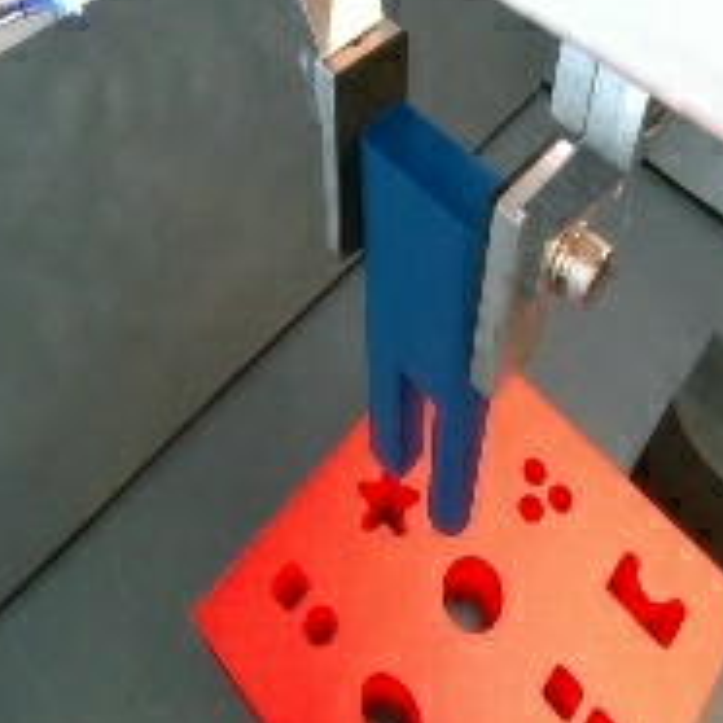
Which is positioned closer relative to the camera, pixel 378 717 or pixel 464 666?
pixel 464 666

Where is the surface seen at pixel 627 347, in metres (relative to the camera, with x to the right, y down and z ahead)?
(0.216, -0.008, 0.484)

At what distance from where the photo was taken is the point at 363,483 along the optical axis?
0.379m

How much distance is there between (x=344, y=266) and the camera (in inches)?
20.34

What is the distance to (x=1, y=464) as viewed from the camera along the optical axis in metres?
0.382

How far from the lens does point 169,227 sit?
0.430m

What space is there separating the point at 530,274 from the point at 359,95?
0.052 m

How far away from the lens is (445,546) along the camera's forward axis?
35.7 cm

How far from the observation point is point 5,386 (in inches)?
14.97

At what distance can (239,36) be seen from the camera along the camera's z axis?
1.469ft

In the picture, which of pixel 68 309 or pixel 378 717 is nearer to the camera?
pixel 378 717

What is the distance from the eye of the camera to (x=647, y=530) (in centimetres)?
36.0

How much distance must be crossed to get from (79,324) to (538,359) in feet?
1.090

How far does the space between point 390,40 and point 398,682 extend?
0.262 m

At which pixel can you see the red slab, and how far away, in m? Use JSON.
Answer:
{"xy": [491, 670], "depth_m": 0.324}

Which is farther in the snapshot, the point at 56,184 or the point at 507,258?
the point at 56,184

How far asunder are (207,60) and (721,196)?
45.0 centimetres

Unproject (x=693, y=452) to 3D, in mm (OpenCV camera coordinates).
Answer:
(213, 44, 377)
